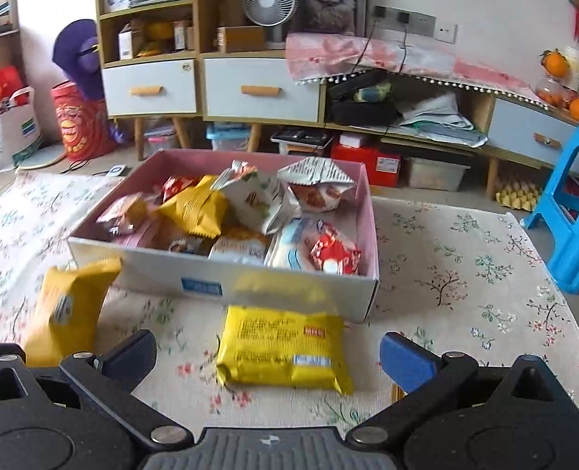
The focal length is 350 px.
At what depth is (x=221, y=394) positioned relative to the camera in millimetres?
200

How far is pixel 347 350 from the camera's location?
0.234 meters

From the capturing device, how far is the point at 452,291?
0.288 m

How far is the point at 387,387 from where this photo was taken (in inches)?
8.24

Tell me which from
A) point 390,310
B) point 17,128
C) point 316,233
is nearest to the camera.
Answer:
point 390,310

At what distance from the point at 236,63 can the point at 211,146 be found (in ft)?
1.269

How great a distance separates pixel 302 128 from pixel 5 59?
167.6cm

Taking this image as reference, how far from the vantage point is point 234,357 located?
0.660ft

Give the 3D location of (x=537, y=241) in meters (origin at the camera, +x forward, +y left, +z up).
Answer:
(0.933, -0.827, -0.008)

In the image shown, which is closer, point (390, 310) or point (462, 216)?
point (390, 310)

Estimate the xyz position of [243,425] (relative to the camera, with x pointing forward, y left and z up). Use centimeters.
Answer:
(18.3, 2.7, -11.4)

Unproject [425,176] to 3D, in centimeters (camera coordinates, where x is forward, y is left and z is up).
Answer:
(111.3, -46.9, 20.4)

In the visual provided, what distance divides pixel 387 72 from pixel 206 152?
0.778 m

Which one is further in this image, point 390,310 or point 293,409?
point 390,310

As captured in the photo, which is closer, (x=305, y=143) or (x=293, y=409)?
(x=293, y=409)

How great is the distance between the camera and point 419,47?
92.6 centimetres

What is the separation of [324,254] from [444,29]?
1219 mm

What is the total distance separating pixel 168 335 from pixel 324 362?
115 millimetres

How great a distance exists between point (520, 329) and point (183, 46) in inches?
49.74

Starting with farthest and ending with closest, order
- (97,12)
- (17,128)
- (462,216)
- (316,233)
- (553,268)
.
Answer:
(17,128), (97,12), (553,268), (462,216), (316,233)

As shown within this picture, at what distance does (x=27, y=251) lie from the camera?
309mm

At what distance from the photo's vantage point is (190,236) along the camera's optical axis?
29.8 cm

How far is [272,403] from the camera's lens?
0.197 meters
